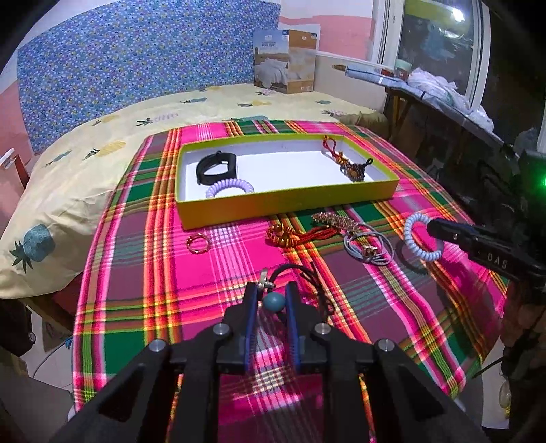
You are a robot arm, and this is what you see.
(1) Could you check if the surface at (320, 247) is closer to the camera than 0.3 m?
(A) No (B) Yes
Solution: B
(2) distance from camera to the surface at (134, 280)?
(A) 0.150 m (B) 0.082 m
Solution: A
(3) Checking: how far is the surface at (330, 233) from my camera right now?
(A) 0.726 m (B) 0.204 m (C) 0.385 m
Solution: B
(4) depth from camera for the surface at (178, 305)
(A) 0.142 m (B) 0.297 m
Solution: A
(5) The surface at (362, 226) farther than the surface at (116, 370) by?
(A) 0.257 m (B) 0.061 m (C) 0.126 m (D) 0.526 m
Solution: C
